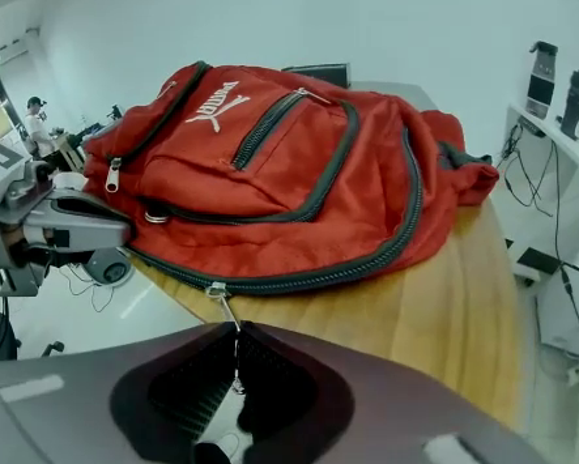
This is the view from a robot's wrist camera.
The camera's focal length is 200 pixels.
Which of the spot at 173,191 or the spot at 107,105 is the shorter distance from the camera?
The spot at 173,191
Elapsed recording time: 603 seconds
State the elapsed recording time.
The elapsed recording time is 603 seconds.
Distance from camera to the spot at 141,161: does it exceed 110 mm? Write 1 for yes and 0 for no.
1
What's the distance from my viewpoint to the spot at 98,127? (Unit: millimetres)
1629 mm
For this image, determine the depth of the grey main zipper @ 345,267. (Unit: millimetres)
102 mm
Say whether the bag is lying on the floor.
No, it's on a table.
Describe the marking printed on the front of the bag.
It has a white Puma logo with a leaping cat.
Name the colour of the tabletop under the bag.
Light yellowish brown.
